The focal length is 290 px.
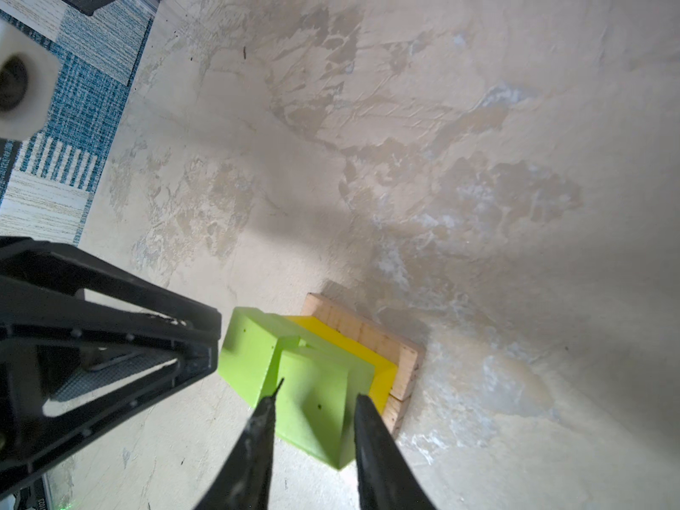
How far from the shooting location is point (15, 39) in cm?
8.3

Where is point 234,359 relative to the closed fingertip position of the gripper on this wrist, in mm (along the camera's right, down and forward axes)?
(-37, -6, 29)

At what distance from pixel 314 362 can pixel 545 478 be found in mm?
108

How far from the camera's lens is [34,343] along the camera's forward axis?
81mm

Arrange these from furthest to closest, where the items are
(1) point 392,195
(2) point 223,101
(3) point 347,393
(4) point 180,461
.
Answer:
1. (2) point 223,101
2. (4) point 180,461
3. (1) point 392,195
4. (3) point 347,393

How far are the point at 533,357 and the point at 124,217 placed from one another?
0.483 metres

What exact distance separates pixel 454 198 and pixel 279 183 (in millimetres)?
137

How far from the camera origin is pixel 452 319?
0.503 feet

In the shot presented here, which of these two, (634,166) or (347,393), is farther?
(634,166)

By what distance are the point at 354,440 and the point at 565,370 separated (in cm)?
9.5

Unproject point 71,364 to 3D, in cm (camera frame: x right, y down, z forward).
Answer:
(-11.8, 4.5, 11.7)

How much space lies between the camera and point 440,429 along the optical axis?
0.148 m

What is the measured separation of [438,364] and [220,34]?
0.401 meters

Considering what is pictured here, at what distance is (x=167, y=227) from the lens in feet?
1.055

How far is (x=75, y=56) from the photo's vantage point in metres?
0.459

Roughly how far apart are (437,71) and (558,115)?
7.1 centimetres

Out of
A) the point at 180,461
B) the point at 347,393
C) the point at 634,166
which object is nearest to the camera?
the point at 347,393

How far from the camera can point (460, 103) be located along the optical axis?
0.170m

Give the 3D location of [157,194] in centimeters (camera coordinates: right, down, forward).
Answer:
(-23.7, -7.4, 35.0)

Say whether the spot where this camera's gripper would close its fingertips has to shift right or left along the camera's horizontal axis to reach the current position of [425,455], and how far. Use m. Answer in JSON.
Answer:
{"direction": "right", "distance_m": 0.051}

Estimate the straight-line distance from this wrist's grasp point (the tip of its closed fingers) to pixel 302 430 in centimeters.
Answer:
1.1

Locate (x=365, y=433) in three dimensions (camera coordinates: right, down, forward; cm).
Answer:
(0.6, 4.4, 7.8)

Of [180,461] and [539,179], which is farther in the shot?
[180,461]

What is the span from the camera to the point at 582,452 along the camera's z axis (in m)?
0.123

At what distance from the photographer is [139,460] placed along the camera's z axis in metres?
0.274

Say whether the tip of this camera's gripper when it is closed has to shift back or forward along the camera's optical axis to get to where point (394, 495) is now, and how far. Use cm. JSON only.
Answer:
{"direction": "back", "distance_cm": 3.4}

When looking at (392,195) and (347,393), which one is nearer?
(347,393)
